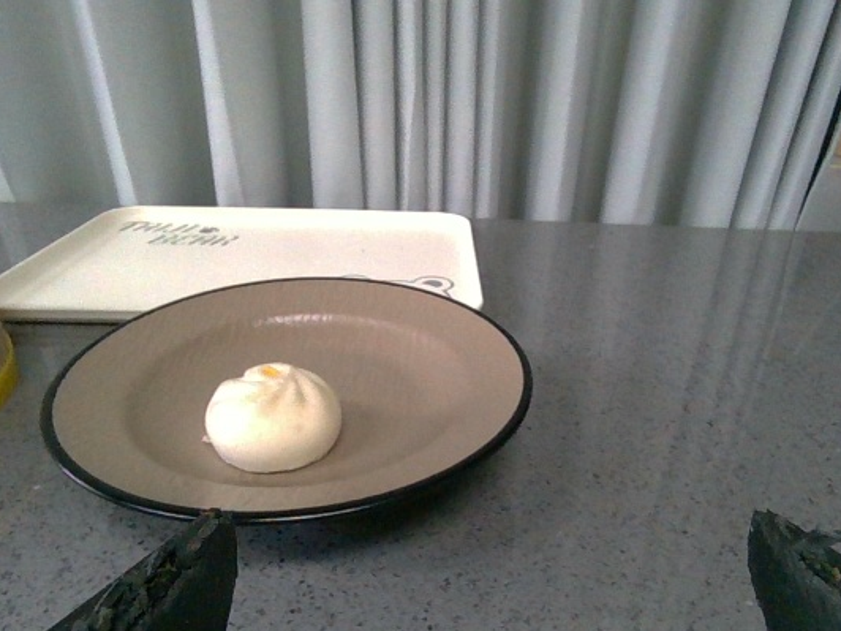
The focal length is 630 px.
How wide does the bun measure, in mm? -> 59
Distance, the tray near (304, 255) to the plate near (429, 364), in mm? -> 288
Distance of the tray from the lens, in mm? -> 585
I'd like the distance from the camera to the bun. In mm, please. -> 260
